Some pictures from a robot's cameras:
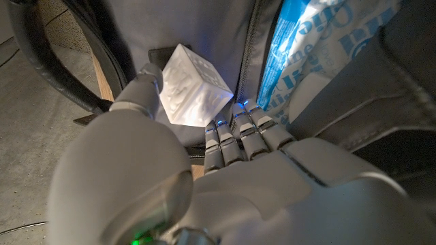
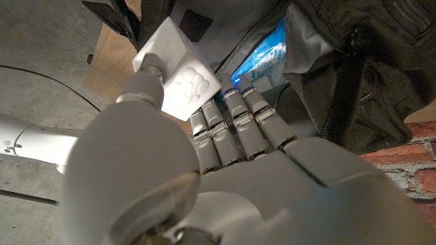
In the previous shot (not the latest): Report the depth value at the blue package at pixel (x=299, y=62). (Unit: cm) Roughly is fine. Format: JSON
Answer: {"value_cm": 16}
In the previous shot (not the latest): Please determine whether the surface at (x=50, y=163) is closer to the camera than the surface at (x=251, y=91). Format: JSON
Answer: {"value": false}
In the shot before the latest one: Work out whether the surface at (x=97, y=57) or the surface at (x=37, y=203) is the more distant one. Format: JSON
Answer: {"value": "surface at (x=37, y=203)"}
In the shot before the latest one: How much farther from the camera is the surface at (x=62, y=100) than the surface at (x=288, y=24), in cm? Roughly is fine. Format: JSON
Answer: {"value_cm": 67}
